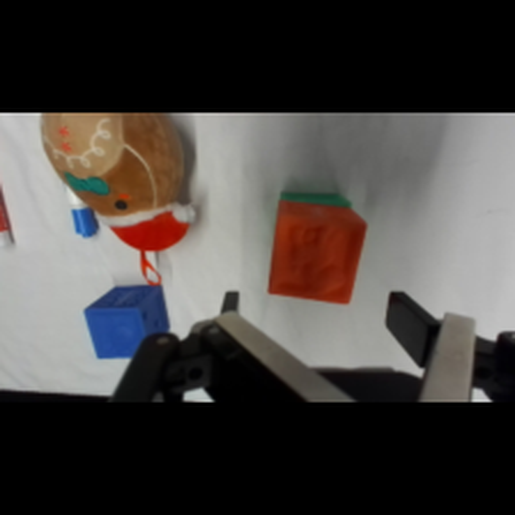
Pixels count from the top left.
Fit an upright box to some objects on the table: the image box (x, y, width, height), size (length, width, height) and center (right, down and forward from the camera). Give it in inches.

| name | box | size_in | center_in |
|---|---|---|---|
| brown plush toy | [41, 113, 154, 149] | [4.0, 3.3, 3.1] | [-3.8, -2.2, 8.9] |

